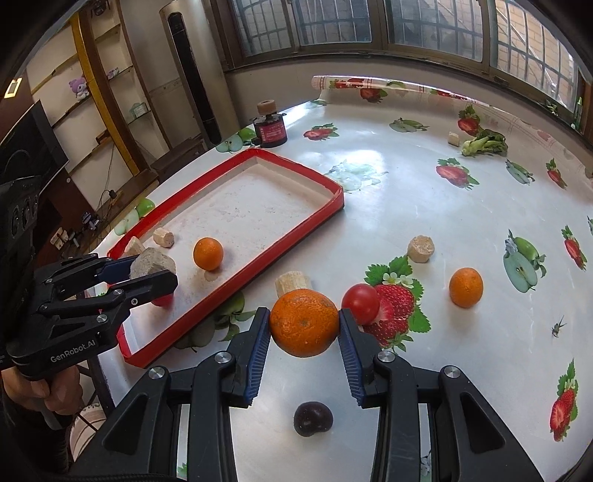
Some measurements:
How far is the red-rimmed white tray from where the picture was taken (inches)? Leave out the unit.
11.7
Confirm or deny: the mandarin at (303, 317) is wider than 3 in. Answer yes or no.
No
I need to know which of the dark fruit at (314, 417) and the tomato at (361, 298) is farther from the camera.
tomato
What's the straight distance from the tomato at (361, 298) over to the mandarin at (303, 317) (inches)? Leave out the unit.
3.1
